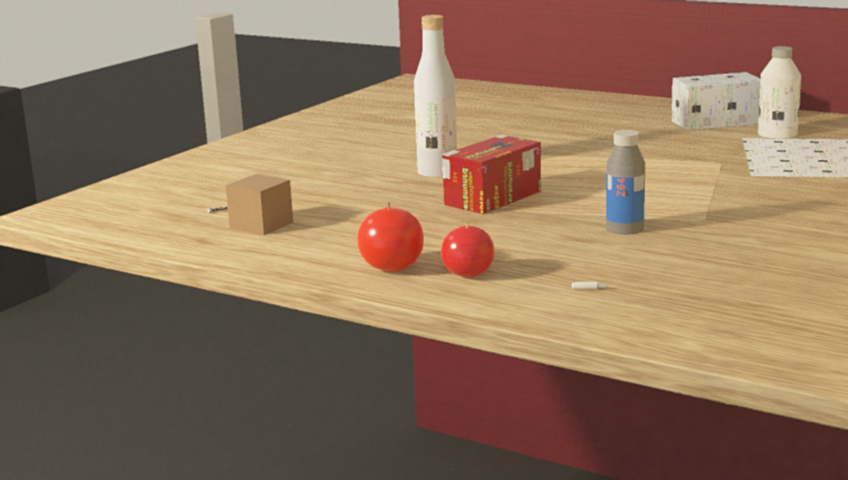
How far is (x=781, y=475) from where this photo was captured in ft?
7.86

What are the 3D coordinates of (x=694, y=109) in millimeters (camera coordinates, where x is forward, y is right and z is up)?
(2056, 440, 212)

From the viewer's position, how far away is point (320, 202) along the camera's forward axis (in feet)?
5.80

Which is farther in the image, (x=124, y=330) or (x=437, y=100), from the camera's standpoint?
(x=124, y=330)

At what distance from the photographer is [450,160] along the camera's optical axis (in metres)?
1.70

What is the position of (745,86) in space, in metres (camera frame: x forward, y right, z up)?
(2.060, 0.525, 0.250)

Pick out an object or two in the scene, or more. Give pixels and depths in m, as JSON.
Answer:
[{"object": "block", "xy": [259, 204], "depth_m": 1.628}]

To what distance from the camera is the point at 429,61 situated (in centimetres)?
182.3

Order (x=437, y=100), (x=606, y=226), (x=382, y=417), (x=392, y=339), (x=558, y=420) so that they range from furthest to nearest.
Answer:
(x=392, y=339)
(x=382, y=417)
(x=558, y=420)
(x=437, y=100)
(x=606, y=226)

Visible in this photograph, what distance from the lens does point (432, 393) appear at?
280.0 centimetres

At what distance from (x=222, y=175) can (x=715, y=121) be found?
31.66 inches

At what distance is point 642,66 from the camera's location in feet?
7.54

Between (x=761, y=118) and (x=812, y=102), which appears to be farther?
(x=812, y=102)

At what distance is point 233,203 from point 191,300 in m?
2.04

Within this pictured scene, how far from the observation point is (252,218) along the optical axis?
1643 mm

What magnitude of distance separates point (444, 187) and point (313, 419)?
4.289ft

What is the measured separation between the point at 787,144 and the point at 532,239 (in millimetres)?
588

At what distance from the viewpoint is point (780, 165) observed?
1.85 metres
